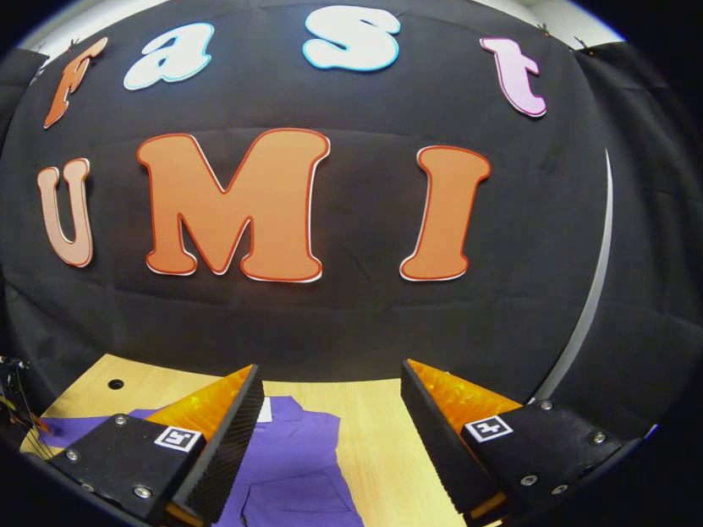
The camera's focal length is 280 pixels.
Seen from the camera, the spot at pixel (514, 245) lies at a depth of 552 mm.
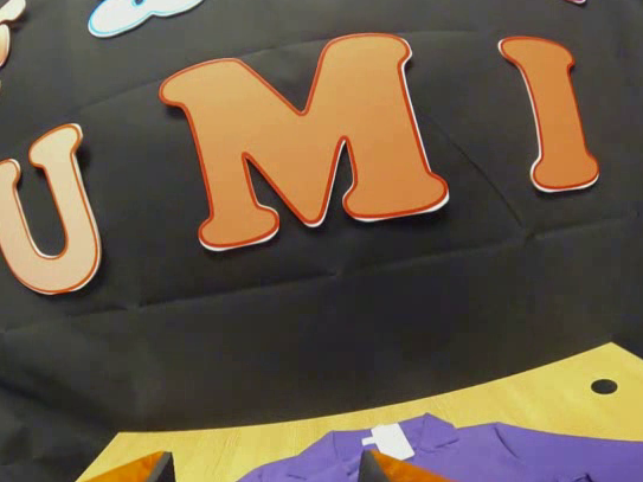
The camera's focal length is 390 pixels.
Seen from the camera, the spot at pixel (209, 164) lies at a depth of 512 mm.
